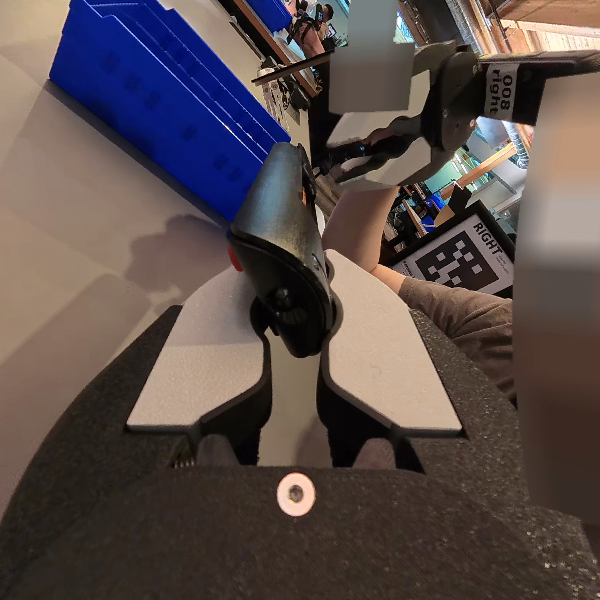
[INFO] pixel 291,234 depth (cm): 8.0
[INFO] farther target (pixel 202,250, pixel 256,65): pixel 256,65
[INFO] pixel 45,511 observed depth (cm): 5.3
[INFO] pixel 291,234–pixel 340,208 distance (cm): 35.9
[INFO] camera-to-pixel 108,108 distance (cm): 33.0
